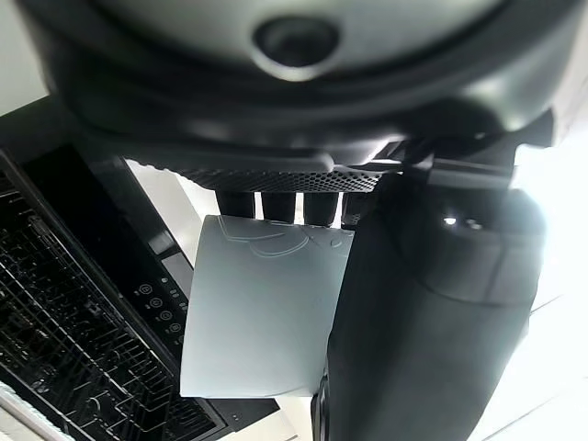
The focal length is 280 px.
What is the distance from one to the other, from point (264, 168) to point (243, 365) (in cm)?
6.8

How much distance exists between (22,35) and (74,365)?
430 mm

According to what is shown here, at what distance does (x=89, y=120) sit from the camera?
0.054 metres

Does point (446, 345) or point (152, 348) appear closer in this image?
point (446, 345)

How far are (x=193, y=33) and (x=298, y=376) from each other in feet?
0.312

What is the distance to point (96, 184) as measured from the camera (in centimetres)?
32.7

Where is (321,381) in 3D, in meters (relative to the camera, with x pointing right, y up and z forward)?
(0.005, -0.051, 0.094)

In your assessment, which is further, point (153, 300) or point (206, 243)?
point (153, 300)

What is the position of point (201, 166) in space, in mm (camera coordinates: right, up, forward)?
(-24, 14, 63)

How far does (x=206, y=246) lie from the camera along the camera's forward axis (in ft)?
0.340

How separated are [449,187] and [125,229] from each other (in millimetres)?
398

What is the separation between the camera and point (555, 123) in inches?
2.02

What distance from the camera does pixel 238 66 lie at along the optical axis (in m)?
0.045

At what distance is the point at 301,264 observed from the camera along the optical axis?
0.338 ft

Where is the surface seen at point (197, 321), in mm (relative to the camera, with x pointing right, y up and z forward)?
(-37, -30, 94)

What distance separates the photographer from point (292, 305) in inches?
3.81

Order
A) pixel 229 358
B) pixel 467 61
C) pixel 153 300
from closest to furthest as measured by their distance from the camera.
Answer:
pixel 467 61, pixel 229 358, pixel 153 300

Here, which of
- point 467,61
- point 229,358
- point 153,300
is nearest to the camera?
point 467,61

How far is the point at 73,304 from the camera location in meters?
0.389

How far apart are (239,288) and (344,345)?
41 mm

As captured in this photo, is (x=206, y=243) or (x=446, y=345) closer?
(x=446, y=345)

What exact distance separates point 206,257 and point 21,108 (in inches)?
13.54

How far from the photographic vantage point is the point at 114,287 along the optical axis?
0.386 meters
